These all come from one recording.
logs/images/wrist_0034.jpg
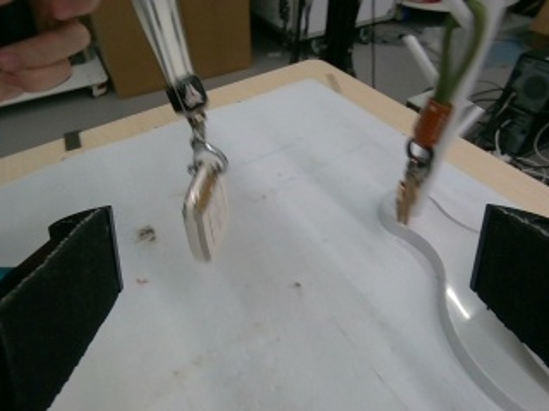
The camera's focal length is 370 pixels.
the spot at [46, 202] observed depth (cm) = 39.4
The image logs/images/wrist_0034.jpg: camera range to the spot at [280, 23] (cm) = 217.8
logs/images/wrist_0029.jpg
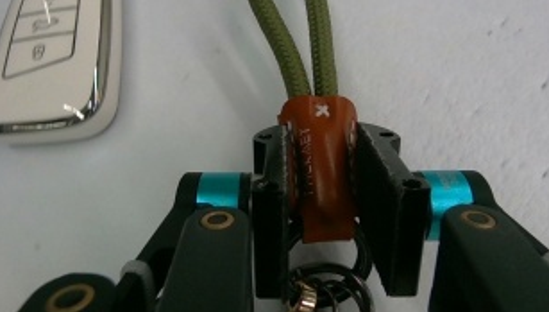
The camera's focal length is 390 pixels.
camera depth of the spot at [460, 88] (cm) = 13.3
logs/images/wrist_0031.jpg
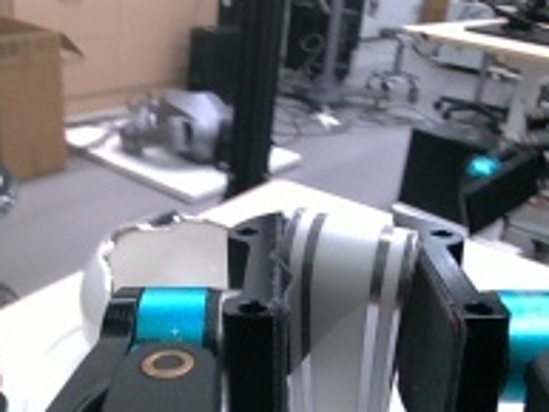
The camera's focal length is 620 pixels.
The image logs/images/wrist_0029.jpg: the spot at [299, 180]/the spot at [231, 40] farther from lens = spot at [231, 40]
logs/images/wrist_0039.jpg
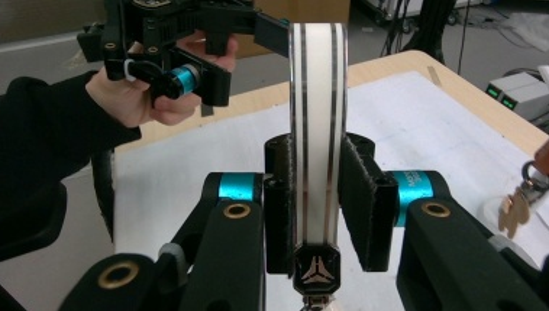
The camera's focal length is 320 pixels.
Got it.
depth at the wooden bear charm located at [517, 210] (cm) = 27.5
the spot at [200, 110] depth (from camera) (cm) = 52.8
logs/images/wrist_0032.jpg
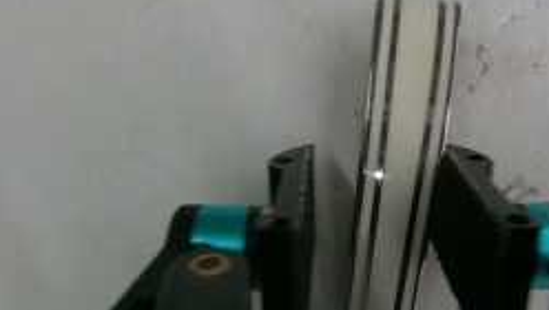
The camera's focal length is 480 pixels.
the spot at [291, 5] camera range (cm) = 12.2
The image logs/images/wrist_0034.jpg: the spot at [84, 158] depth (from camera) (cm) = 44.9
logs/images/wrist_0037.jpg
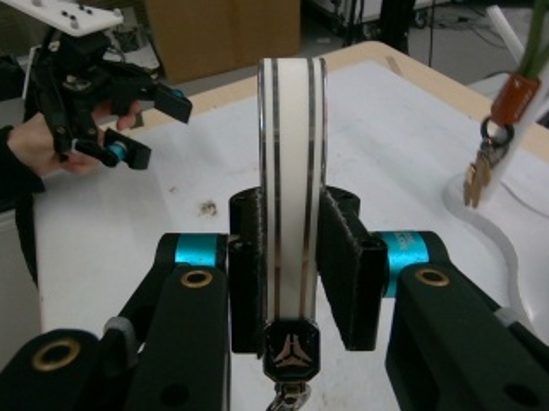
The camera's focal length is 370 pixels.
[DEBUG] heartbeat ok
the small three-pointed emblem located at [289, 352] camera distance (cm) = 8.8
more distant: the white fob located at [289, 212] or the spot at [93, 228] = spot at [93, 228]
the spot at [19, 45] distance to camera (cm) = 207.7
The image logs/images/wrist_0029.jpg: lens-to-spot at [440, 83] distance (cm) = 13.4
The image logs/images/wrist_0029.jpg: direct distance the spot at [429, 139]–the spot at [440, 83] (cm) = 2.2
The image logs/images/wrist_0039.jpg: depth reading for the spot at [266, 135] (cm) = 45.3
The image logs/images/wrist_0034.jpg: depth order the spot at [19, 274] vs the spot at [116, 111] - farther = spot at [116, 111]
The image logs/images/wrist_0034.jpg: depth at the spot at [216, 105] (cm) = 57.0
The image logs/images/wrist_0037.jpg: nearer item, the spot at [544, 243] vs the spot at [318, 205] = spot at [318, 205]
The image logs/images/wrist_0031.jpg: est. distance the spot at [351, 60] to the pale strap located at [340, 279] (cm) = 439.2
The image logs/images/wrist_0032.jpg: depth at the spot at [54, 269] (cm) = 11.7
